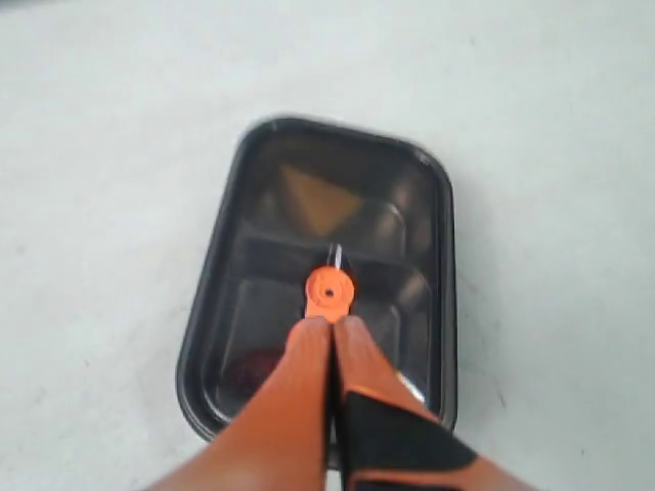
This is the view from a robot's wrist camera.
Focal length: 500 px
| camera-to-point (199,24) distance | 0.49 m |
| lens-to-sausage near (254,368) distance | 0.33 m |
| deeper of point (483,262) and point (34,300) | point (483,262) |
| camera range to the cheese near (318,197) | 0.37 m |
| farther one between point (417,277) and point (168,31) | point (168,31) |
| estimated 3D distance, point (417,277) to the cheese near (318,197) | 0.09 m |
